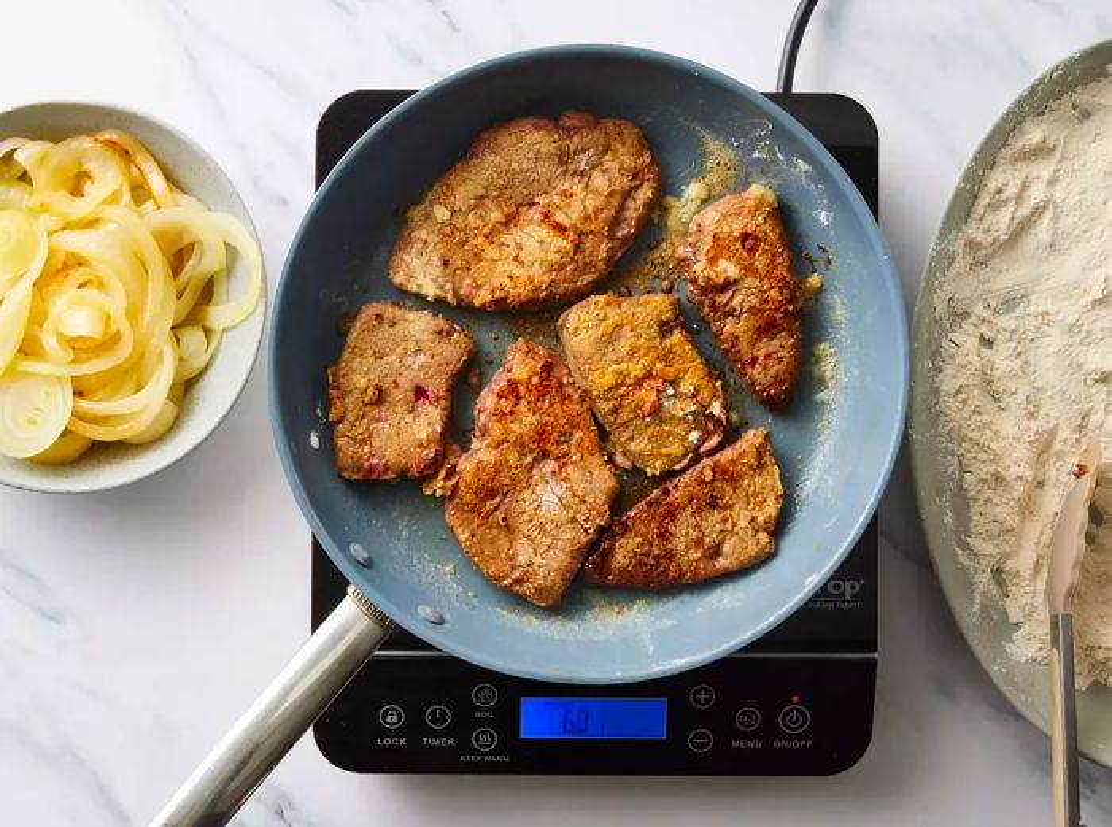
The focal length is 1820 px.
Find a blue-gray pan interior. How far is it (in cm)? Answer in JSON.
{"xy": [804, 437], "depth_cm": 92.9}
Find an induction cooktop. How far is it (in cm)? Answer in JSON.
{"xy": [640, 719], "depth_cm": 93.2}
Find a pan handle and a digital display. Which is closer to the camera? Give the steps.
Pan handle: pixel (278, 716), depth ≈ 81.9 cm
Digital display: pixel (593, 718), depth ≈ 93.4 cm
Comparison: 81.9 < 93.4
Closer to the camera: pan handle
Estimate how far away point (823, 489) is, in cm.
92.1
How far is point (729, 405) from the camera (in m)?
0.93
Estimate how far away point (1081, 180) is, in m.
0.93
